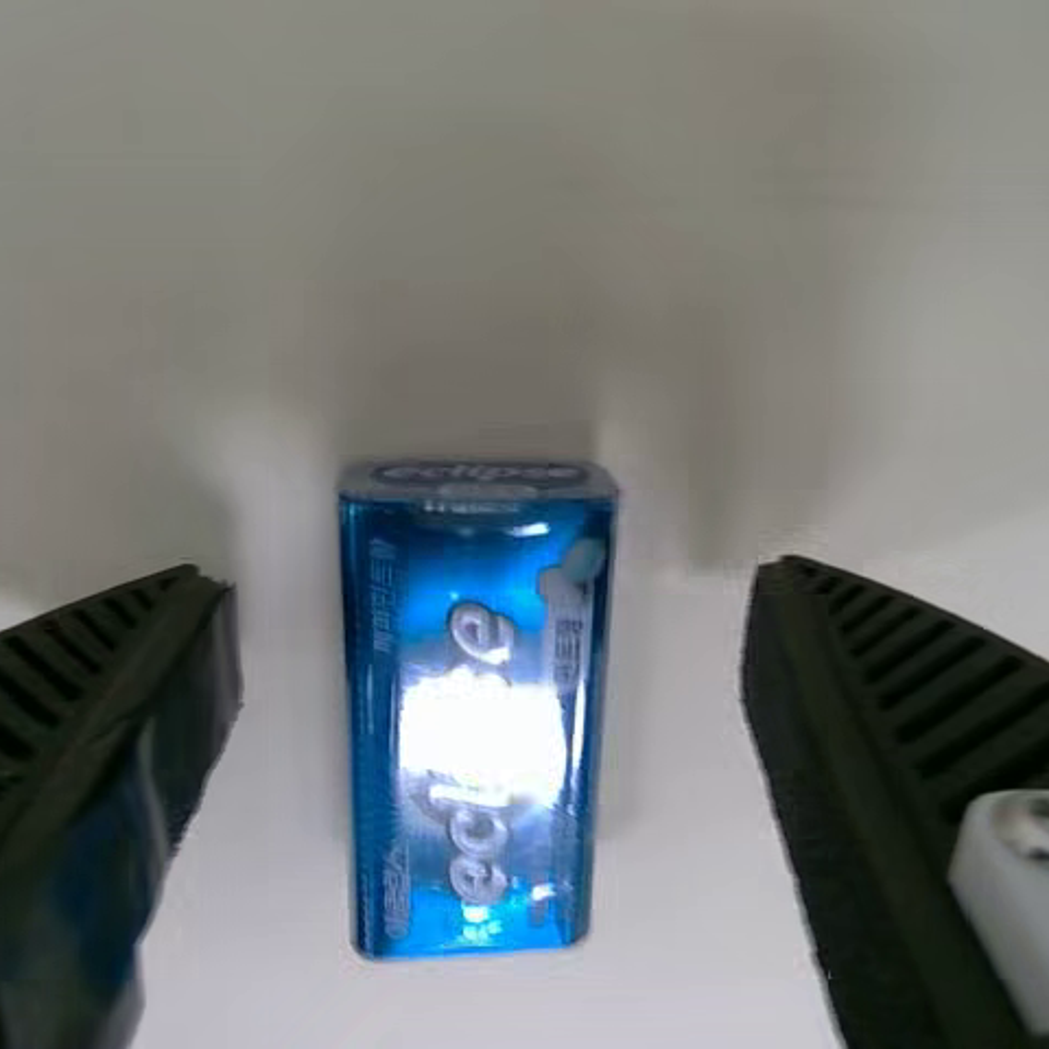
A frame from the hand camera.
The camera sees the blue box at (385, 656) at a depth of 11.5 cm.
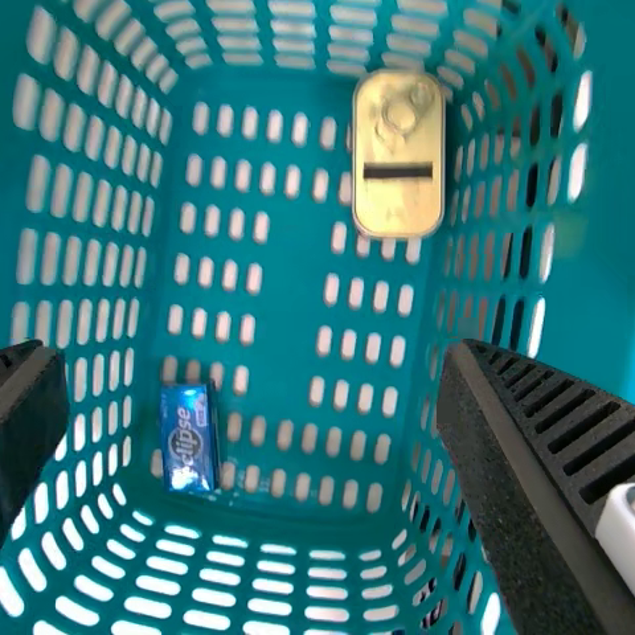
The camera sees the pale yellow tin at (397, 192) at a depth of 31.8 cm.
